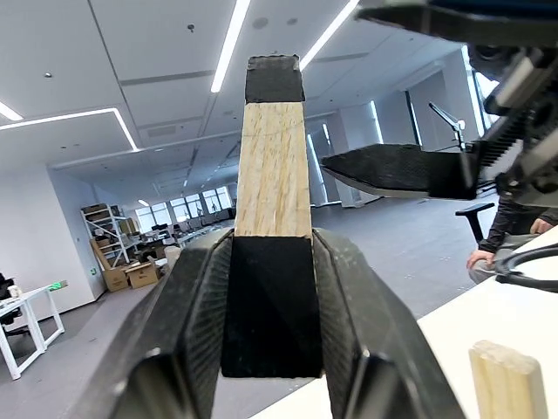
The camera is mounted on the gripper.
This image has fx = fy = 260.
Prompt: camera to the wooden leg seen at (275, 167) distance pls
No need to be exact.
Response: around 0.10 m

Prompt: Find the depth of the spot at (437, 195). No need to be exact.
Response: around 0.13 m

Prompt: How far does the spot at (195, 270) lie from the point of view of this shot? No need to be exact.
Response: around 0.07 m

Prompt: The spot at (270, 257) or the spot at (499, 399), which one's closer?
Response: the spot at (270, 257)

